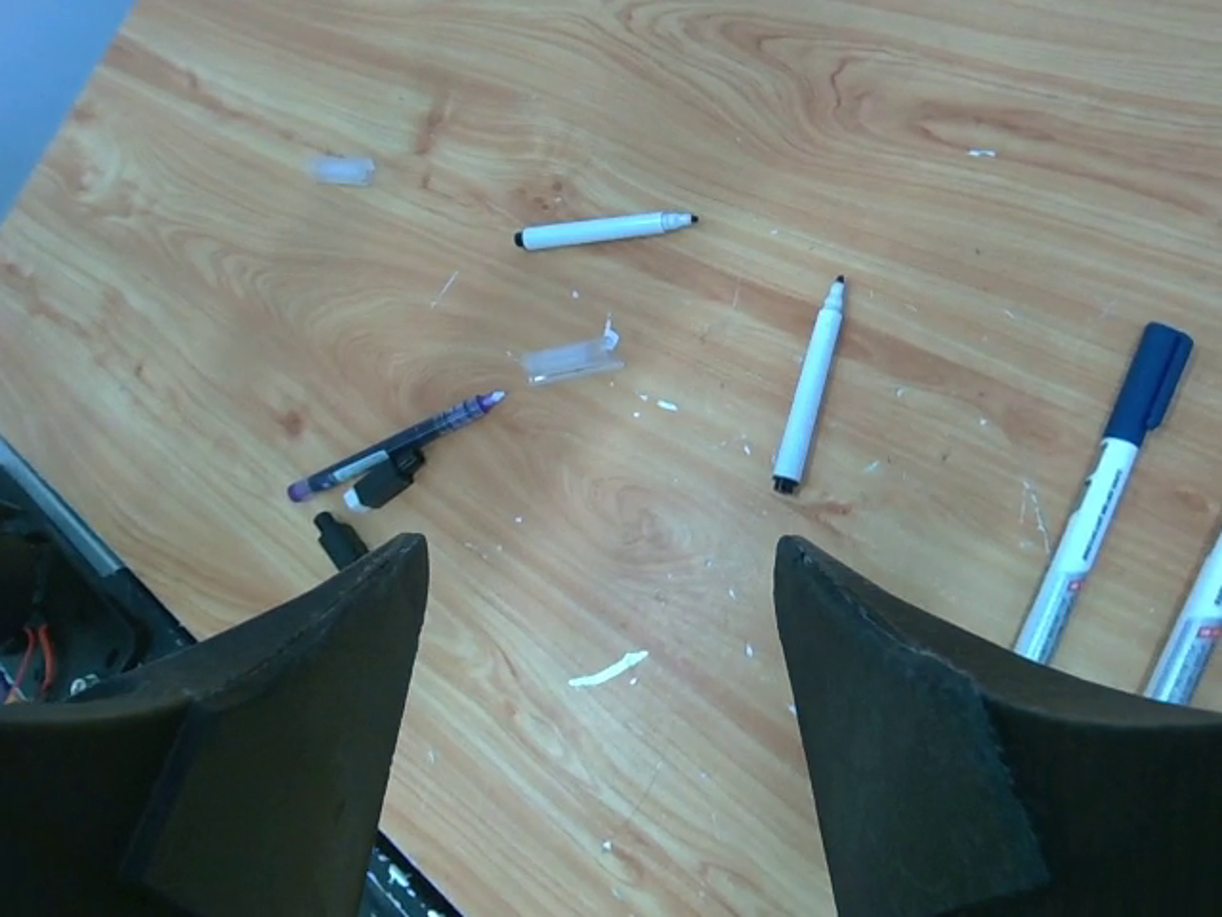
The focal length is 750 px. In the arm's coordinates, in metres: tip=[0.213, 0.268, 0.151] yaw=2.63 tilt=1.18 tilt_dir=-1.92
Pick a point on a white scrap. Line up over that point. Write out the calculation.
White scrap: pixel (638, 658)
Where the gripper would land: (721, 606)
Error right in the image ~ -0.032 m
Error up in the image ~ -0.018 m
Image right, in the arm's axes = (cos(yaw), sin(yaw)) = (cos(2.63), sin(2.63)) = (-0.872, 0.490)
Image up, in the arm's axes = (-sin(yaw), cos(yaw)) = (-0.490, -0.872)
Move = error right * image right + error up * image up = -0.032 * (-0.872, 0.490) + (-0.018) * (-0.490, -0.872) = (0.037, 0.000) m
Goal = tip + move = (0.213, 0.268) + (0.037, 0.000) = (0.250, 0.268) m
Length of the move = sqrt(0.037**2 + 0.000**2) = 0.037 m
Lined up before the move (within 0.02 m)? 0.037 >= 0.02, so no
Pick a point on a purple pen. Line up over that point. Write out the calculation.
Purple pen: pixel (472, 409)
Where the gripper would land: (721, 606)
Error right in the image ~ -0.105 m
Error up in the image ~ 0.088 m
Image right, in the arm's axes = (cos(yaw), sin(yaw)) = (cos(2.63), sin(2.63)) = (-0.872, 0.490)
Image up, in the arm's axes = (-sin(yaw), cos(yaw)) = (-0.490, -0.872)
Move = error right * image right + error up * image up = -0.105 * (-0.872, 0.490) + 0.088 * (-0.490, -0.872) = (0.048, -0.128) m
Goal = tip + move = (0.213, 0.268) + (0.048, -0.128) = (0.261, 0.140) m
Length of the move = sqrt(0.048**2 + (-0.128)**2) = 0.137 m
Lined up before the move (within 0.02 m)? 0.137 >= 0.02, so no
